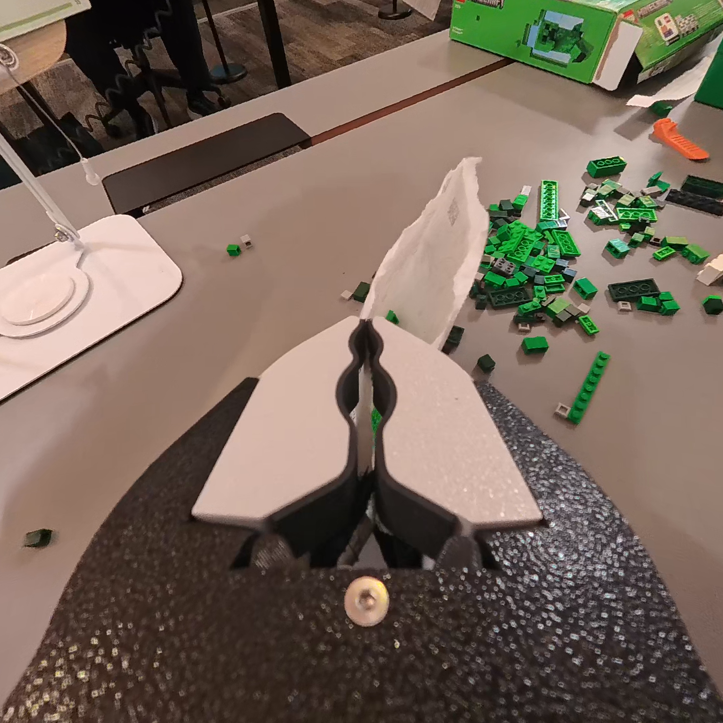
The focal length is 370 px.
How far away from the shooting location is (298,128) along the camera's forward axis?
1.578 feet

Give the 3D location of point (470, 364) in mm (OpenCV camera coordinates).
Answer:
(83, 1, 280)

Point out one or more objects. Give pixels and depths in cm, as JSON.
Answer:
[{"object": "torn white paper bag", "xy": [430, 255], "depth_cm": 15.7}, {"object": "white stand", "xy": [39, 302], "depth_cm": 33.5}, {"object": "grey table", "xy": [222, 343], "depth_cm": 30.9}, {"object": "green toy box", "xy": [588, 14], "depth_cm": 43.2}]

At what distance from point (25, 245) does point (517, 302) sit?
51.1 cm

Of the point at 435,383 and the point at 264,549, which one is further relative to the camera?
the point at 435,383

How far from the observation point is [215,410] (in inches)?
3.41

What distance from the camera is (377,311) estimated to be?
0.470 ft

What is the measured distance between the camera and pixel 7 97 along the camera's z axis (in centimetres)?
235.9

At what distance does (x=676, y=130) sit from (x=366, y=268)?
1.334ft

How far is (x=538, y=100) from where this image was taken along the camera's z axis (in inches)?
18.48

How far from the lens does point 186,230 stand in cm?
39.0

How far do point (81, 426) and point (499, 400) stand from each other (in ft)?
1.023

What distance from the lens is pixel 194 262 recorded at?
1.193 ft

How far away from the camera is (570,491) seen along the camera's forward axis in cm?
6.9

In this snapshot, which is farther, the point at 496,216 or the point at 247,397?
the point at 496,216

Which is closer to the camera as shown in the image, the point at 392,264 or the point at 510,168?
the point at 392,264

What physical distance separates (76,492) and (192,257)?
227 mm

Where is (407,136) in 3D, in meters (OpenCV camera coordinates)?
(0.059, -0.286, 0.451)
